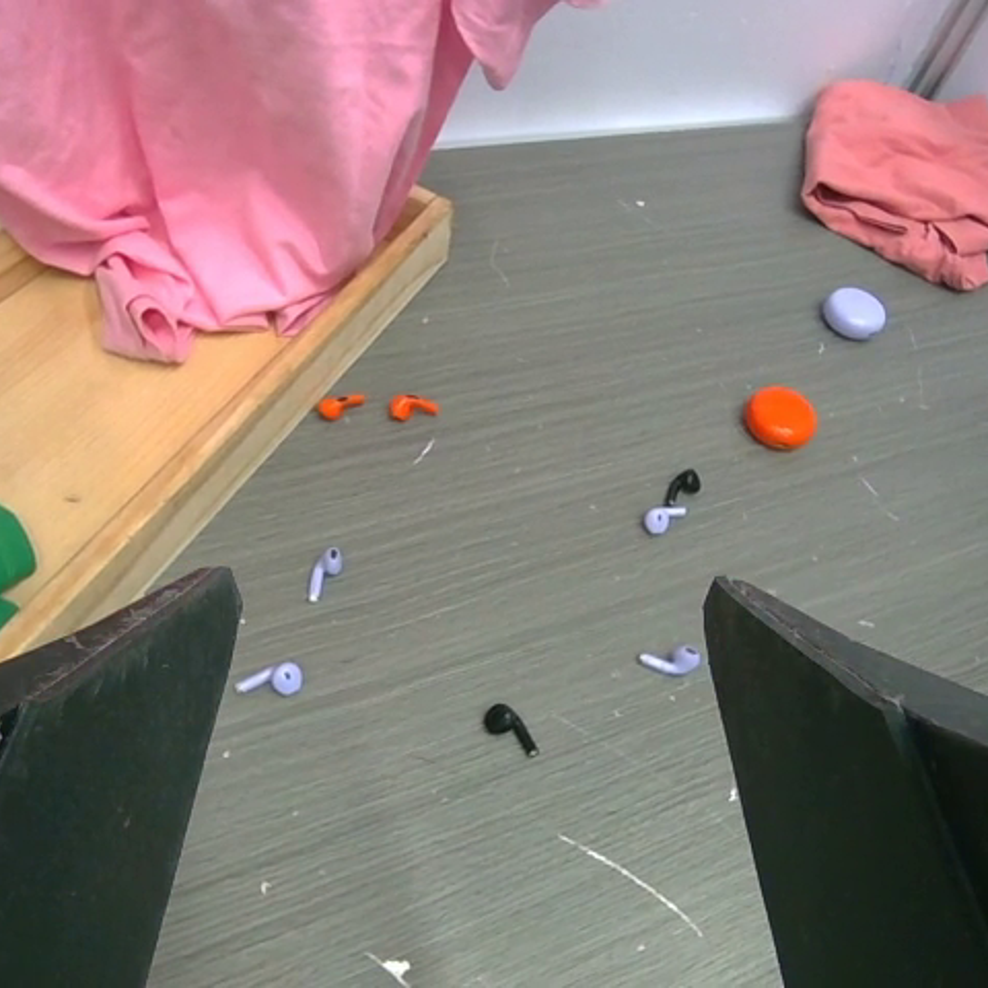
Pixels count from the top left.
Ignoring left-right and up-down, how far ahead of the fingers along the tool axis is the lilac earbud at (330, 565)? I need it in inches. Around 7.0 in forward.
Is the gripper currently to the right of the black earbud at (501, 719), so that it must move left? no
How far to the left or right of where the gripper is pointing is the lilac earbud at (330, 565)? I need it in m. Estimate: 0.083 m left.
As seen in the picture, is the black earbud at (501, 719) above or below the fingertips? The black earbud at (501, 719) appears below the fingertips in the picture.
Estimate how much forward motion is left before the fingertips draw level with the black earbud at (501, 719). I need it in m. Around 0.096 m to go.
